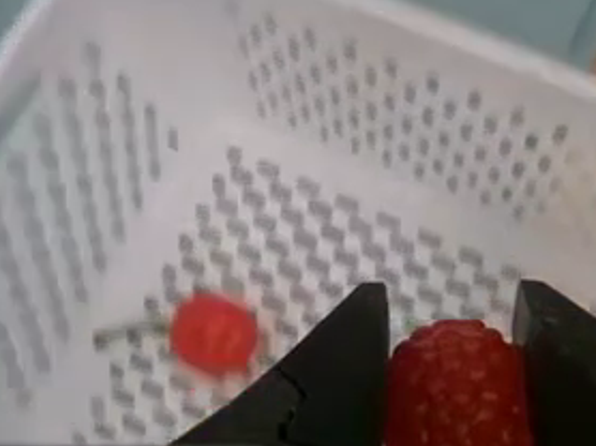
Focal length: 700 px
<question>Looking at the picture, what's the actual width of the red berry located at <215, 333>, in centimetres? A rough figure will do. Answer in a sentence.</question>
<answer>Width-wise, the red berry located at <215, 333> comes in at 2 cm.</answer>
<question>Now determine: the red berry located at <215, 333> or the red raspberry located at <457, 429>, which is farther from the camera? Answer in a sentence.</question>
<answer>In terms of distance to the camera, between the red berry located at <215, 333> and the red raspberry located at <457, 429> the larger belongs to the red berry.</answer>
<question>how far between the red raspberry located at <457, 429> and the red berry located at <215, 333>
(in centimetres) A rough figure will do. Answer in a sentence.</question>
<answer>The vector from the red raspberry located at <457, 429> to the red berry located at <215, 333> has a length of 12 cm.</answer>
